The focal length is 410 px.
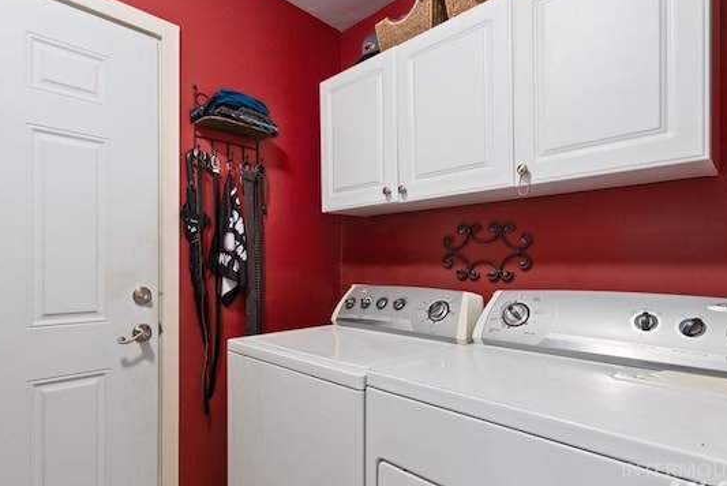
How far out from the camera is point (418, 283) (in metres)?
1.94

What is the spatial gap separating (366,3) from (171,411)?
6.91 ft

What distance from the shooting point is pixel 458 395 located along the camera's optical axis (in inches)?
33.6

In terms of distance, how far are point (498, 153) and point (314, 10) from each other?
4.68ft

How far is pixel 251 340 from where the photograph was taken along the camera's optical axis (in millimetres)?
1454

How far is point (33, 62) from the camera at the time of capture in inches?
51.9

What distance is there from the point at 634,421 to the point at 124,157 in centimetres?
168

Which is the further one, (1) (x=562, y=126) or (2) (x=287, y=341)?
(2) (x=287, y=341)

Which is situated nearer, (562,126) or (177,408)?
(562,126)

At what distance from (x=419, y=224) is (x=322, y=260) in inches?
22.9

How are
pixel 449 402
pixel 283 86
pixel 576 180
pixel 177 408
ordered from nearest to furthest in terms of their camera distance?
pixel 449 402, pixel 576 180, pixel 177 408, pixel 283 86

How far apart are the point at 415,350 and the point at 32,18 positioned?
163cm

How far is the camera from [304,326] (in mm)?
2113

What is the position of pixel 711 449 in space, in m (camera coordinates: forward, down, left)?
(0.60, 0.30, -0.51)

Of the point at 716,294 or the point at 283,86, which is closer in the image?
the point at 716,294

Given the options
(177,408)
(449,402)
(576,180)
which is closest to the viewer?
(449,402)

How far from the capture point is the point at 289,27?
2100 mm

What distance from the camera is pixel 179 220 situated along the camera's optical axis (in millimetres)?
1634

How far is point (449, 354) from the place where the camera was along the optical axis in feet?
4.13

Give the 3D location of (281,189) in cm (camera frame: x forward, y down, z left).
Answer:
(203, -27, 41)

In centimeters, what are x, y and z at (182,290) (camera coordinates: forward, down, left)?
(164, 19, 74)

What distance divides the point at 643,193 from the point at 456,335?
763mm

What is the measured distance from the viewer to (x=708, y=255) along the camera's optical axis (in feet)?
4.08
